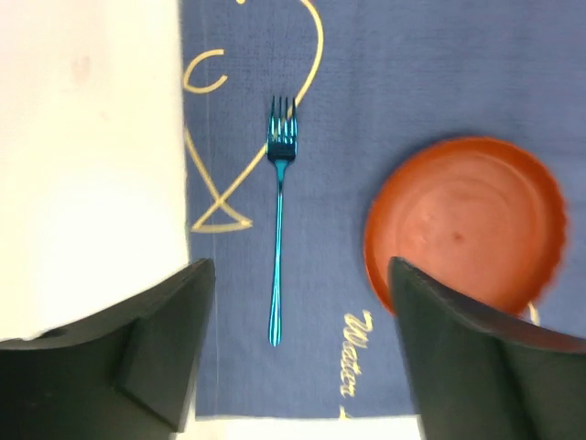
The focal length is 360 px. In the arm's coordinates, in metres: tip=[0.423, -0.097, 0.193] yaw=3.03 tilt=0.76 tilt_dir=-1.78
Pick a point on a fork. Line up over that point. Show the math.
Fork: at (279, 238)
Spot straight below the gripper: (285, 221)
Gap right in the image: about -0.005 m
Gap up in the image: about -0.015 m
Image right, in the arm's axes = (cos(yaw), sin(yaw)) = (cos(3.03), sin(3.03)) = (-0.994, 0.111)
Image up, in the arm's axes = (-sin(yaw), cos(yaw)) = (-0.111, -0.994)
Move = gap right * image right + gap up * image up = -0.005 * (-0.994, 0.111) + (-0.015) * (-0.111, -0.994) = (0.007, 0.014) m
Target = tip + move = (0.423, -0.097) + (0.007, 0.014) = (0.430, -0.083) m
Length of the move = sqrt(0.007^2 + 0.014^2) = 0.016 m
Lined up before moving (within 0.02 m)? 0.016 < 0.02, so yes
